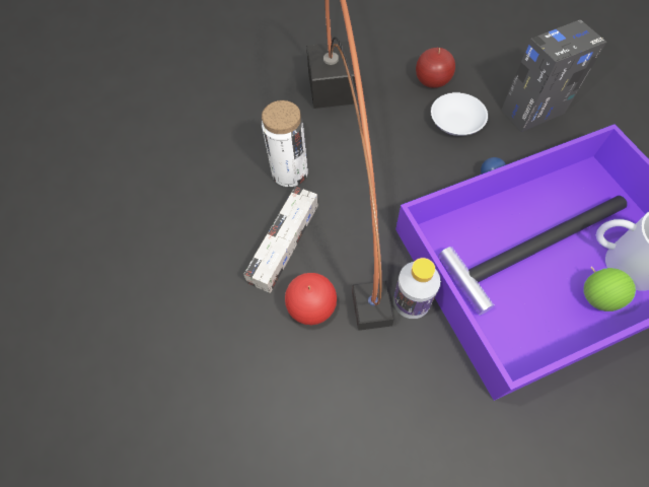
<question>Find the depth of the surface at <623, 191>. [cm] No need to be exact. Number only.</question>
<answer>80</answer>
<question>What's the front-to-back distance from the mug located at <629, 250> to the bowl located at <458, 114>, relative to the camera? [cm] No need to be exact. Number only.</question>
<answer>22</answer>
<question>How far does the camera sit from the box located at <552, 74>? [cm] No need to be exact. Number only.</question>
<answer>76</answer>
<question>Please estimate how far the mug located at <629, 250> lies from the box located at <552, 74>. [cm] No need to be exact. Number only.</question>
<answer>30</answer>
